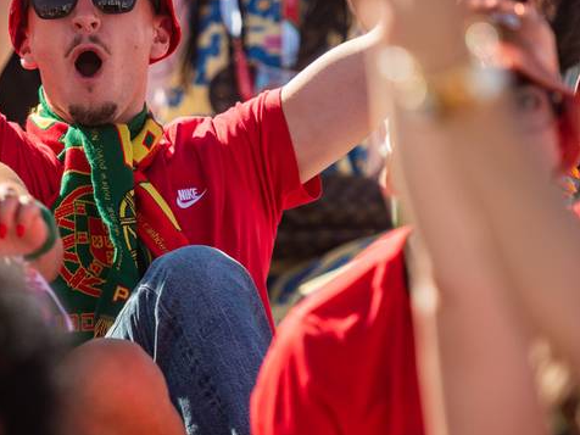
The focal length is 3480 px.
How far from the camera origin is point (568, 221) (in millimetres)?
3916

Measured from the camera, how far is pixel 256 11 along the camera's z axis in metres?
10.7

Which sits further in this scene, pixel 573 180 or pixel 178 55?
pixel 178 55

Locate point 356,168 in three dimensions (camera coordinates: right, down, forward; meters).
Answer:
(0.20, -0.15, 10.48)

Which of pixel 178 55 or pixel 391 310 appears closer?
pixel 391 310

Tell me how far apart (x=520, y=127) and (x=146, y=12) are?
445 centimetres

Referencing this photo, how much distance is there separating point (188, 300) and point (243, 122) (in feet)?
4.40

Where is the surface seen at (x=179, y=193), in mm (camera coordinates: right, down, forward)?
(-253, -56, 7984)

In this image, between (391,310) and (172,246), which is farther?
(172,246)

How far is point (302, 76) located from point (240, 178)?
0.29 m

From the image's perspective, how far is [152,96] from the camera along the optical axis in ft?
35.5

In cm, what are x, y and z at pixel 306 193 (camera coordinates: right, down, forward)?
(4, -6, 820)

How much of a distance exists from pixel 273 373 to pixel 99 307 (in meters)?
2.59

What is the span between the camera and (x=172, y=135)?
8275mm

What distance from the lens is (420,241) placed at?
4178mm

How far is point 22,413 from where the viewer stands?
4.64 meters

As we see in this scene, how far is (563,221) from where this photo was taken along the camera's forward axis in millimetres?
3898

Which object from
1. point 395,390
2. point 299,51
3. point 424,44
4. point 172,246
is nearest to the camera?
point 424,44

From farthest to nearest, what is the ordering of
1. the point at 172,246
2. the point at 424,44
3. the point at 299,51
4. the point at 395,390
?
the point at 299,51, the point at 172,246, the point at 395,390, the point at 424,44

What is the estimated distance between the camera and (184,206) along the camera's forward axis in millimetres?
7954

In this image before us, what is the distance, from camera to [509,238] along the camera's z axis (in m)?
3.90

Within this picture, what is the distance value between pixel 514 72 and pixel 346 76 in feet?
11.6

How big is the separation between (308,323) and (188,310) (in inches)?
71.4
